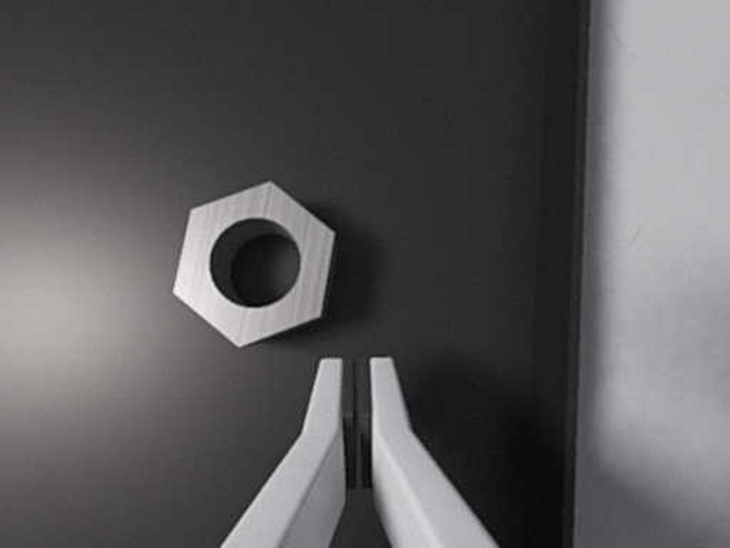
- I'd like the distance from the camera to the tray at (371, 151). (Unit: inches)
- around 5.7 inches
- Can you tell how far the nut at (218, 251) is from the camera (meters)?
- around 0.125 meters
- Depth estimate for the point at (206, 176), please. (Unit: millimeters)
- around 142 millimeters
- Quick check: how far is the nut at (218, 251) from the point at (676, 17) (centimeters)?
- around 17.2 centimeters
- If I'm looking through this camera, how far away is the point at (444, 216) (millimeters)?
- around 142 millimeters
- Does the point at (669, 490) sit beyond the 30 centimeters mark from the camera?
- no
